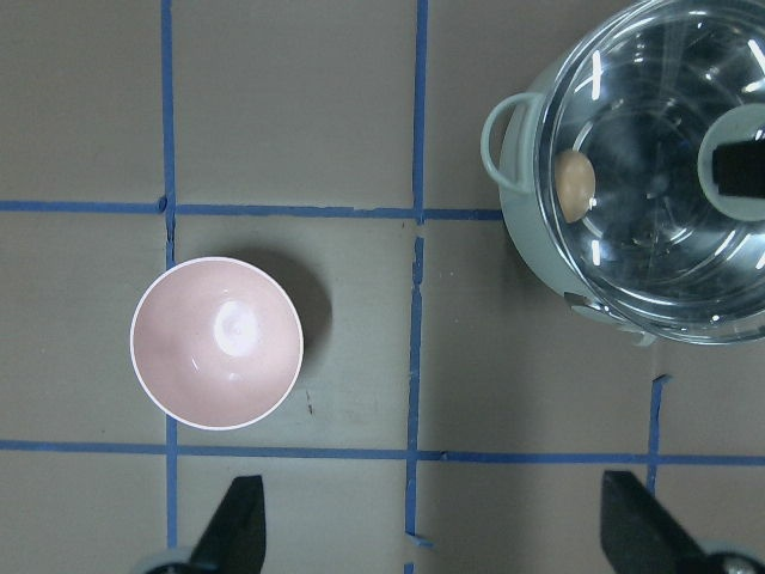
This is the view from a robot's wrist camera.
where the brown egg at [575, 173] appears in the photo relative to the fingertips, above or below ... above
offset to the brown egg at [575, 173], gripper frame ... 5.5 in right; 4.6 in up; 12.1 in forward
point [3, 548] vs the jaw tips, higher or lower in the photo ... lower
